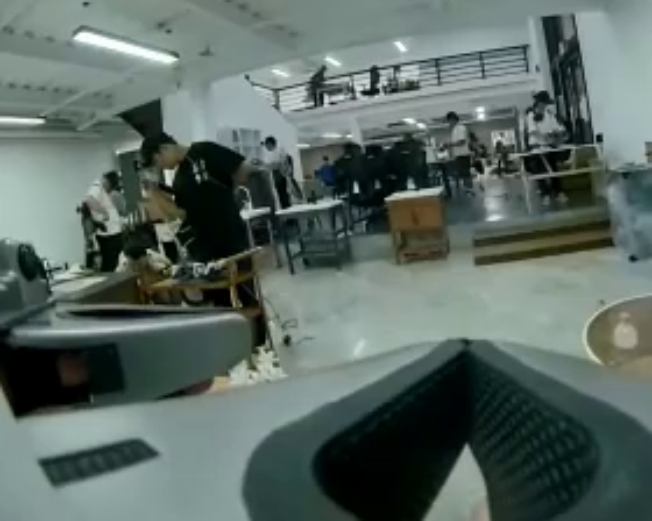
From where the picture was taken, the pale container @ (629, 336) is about 0.85 m away.
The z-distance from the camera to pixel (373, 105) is 4.83 m.
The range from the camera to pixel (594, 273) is 2.25 m.
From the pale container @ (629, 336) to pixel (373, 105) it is 4.72 m.
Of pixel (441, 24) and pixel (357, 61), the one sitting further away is pixel (357, 61).
